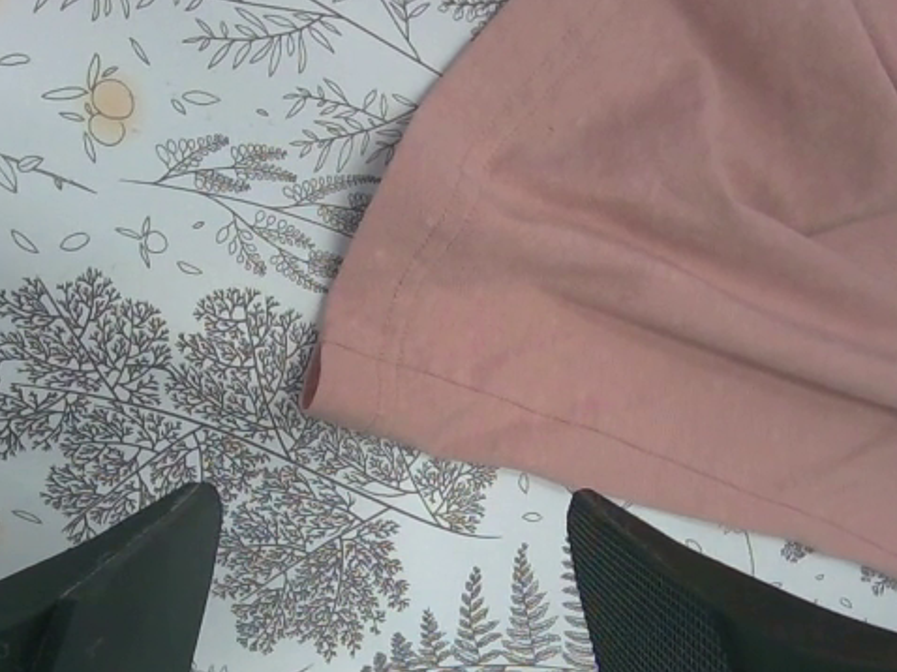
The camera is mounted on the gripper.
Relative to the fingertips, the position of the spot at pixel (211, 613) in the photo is lower.
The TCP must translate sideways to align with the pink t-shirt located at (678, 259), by 9.5 cm to the right.
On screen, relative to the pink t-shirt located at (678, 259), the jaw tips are lower.
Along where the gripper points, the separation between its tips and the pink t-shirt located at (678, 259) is 11.4 cm.
